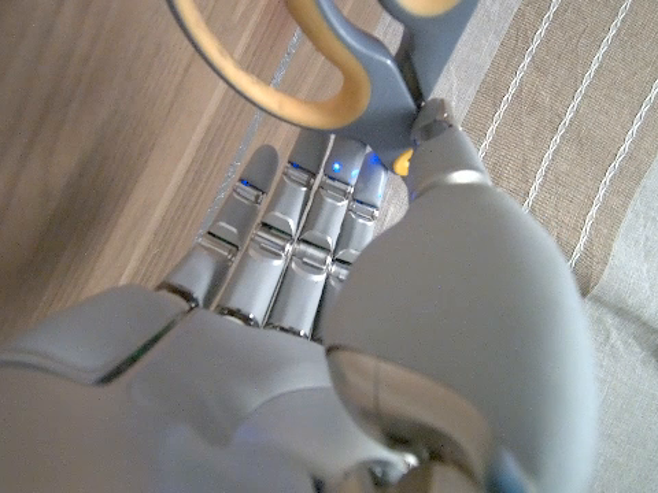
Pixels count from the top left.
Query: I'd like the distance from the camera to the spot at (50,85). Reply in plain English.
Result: The depth of the spot at (50,85) is 13.6 centimeters.
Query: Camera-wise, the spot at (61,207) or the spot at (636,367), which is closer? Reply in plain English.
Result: Checking the spot at (61,207) against the spot at (636,367), the one with less depth is the spot at (61,207).
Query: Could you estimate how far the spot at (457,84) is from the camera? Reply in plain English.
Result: The spot at (457,84) appears at a camera distance of 56.7 centimeters.
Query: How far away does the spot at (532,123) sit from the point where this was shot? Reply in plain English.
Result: The distance between the lens and the spot at (532,123) is 55.3 centimeters.
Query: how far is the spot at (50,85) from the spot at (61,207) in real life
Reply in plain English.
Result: The actual distance between the spot at (61,207) and the spot at (50,85) is close to 5.9 centimeters.
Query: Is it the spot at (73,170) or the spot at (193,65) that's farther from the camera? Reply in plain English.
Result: Comparing how far the spot at (73,170) and the spot at (193,65) are from the camera, the farther is the spot at (193,65).
